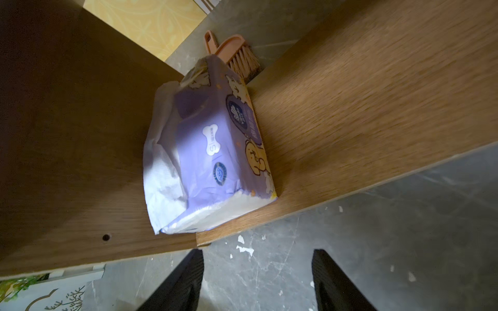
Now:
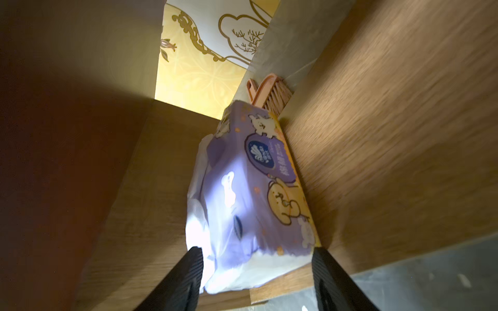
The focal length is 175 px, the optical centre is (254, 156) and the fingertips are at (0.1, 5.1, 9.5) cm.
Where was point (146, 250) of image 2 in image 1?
[85, 193]
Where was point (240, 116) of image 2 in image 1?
[219, 74]
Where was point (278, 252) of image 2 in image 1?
[252, 193]
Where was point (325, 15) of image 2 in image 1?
[300, 5]
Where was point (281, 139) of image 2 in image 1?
[250, 106]
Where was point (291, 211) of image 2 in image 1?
[260, 165]
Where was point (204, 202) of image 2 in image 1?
[171, 149]
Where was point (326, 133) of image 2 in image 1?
[291, 111]
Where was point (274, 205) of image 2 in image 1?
[250, 159]
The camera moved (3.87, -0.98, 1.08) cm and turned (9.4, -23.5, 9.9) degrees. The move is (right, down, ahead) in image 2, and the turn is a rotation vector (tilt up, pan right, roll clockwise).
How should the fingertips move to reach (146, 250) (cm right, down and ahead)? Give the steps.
Same point in image 1: (85, 193)
Lens distortion: small
Without the rotation = (85, 193) rotated by (-9.4, 23.5, -9.9) degrees = (192, 230)
Shift in x = 192 - 146 = 46 px
Pixels from centre = 192 - 254 = -62 px
Depth = (focal length * move right - pixels from centre * move ahead) / shift = (175 * 3.87 - (-62) * 1.08) / 46 = (677.25 - (-66.96)) / 46 = 744.21 / 46 = 16.2 cm
Right of the camera: about -10.0 cm
Down from the camera: about 8.2 cm
From the fingertips = (right, down, depth) - fingertips = (-10.0, 8.2, 16.2) - (0.1, 5.1, 9.5) = (-10.1, 3.1, 6.7) cm
If I closed now, would that point be between the fingertips? no
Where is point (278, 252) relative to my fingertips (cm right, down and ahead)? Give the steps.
Same point in image 1: (252, 193)
Lens distortion: small
Without the rotation = (252, 193) rotated by (-9.4, 23.5, -9.9) degrees = (340, 223)
Shift in x = 340 - 278 = 62 px
Pixels from centre = 340 - 254 = 86 px
Depth = (focal length * move right - pixels from centre * move ahead) / shift = (175 * 3.87 - 86 * 1.08) / 62 = (677.25 - 92.88) / 62 = 584.37 / 62 = 9.4 cm
Right of the camera: about 1.3 cm
Down from the camera: about 4.8 cm
From the fingertips = (right, down, depth) - fingertips = (1.3, 4.8, 9.4) - (0.1, 5.1, 9.5) = (1.2, -0.3, -0.1) cm
If I closed now, would that point be between the fingertips? yes
